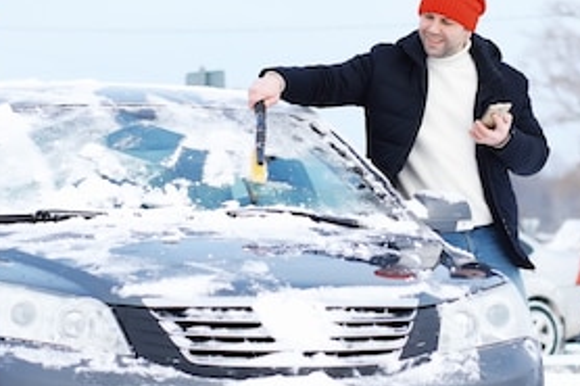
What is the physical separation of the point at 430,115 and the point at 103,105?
128 centimetres

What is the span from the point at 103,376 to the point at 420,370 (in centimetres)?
87

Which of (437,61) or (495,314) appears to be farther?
(437,61)

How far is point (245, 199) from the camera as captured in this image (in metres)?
7.33

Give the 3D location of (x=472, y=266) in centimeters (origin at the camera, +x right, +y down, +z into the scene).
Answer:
(54, 21, 699)

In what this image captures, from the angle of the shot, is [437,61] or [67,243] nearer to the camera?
[67,243]

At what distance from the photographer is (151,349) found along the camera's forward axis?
6.17 meters

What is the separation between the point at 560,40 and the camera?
66385 mm

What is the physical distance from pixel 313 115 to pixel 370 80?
0.38 metres

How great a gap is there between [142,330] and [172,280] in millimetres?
170

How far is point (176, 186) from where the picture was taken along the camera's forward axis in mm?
7280

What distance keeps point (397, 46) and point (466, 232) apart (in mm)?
699

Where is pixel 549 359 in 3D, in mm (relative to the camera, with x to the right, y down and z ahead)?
(1867, 1201, 17071)

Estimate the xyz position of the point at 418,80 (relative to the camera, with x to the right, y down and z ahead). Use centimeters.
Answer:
(45, -39, 830)

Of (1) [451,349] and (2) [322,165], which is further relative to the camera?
(2) [322,165]

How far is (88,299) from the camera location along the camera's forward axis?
6.22 metres

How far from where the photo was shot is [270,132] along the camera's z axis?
25.6ft

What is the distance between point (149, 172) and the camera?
7.31m

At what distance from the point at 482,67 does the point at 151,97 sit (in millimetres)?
1260

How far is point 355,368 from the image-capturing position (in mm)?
6311

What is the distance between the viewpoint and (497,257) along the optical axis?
831 cm
